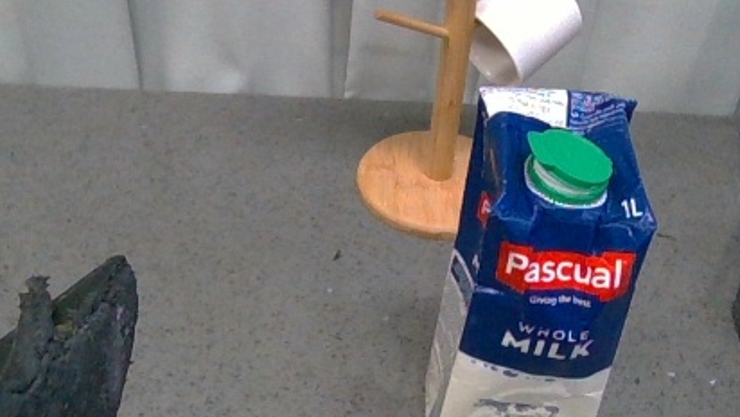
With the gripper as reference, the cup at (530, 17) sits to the right.
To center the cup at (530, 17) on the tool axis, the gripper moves 10.8 centimeters to the right and 10.2 centimeters down.
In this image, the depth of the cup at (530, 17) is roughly 50.4 centimeters.
